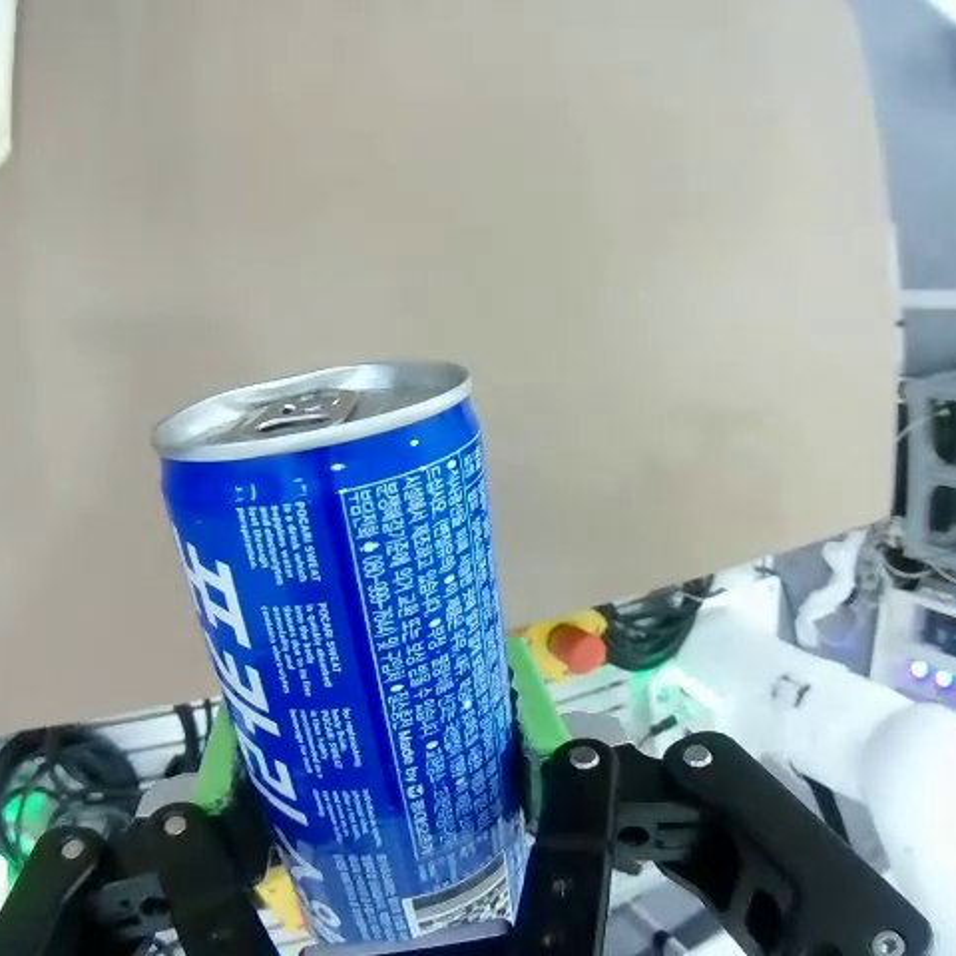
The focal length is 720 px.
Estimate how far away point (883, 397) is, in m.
0.665
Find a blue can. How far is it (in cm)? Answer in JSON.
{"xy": [345, 636], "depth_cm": 9.9}
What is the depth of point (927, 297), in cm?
207.1
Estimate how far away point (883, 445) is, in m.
0.679
